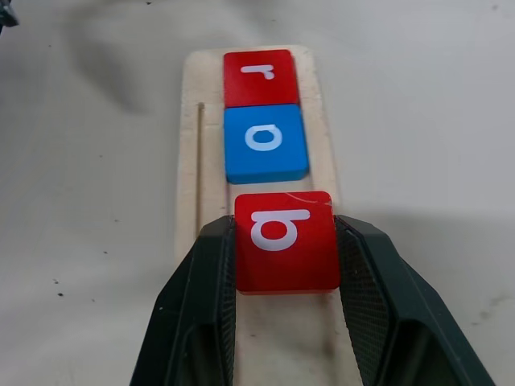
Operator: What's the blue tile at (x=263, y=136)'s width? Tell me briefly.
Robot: The blue tile at (x=263, y=136) is roughly 0.031 metres across.
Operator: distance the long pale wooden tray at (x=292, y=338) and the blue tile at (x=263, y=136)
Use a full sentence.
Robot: Measured in 3D, the distance from the long pale wooden tray at (x=292, y=338) to the blue tile at (x=263, y=136) is 0.072 metres.
